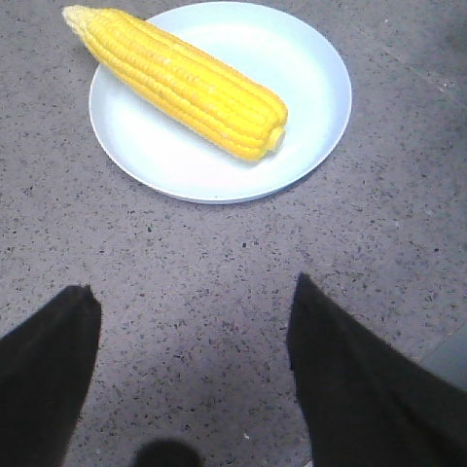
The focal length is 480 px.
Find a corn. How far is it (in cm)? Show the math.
Location: (203, 92)
Edge pixels: (154, 104), (189, 45)
Apparent span = sqrt((189 - 154)^2 + (104 - 45)^2) = 69 px
Actual span ≈ 4.5 cm
Depth = focal length * actual span / apparent span = 480 * 4.5 / 69 = 31.3 cm
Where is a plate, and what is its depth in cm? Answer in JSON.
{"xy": [259, 39], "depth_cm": 37.9}
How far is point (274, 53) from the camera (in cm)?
37.3
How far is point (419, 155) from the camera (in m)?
0.325
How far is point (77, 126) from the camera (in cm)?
35.6
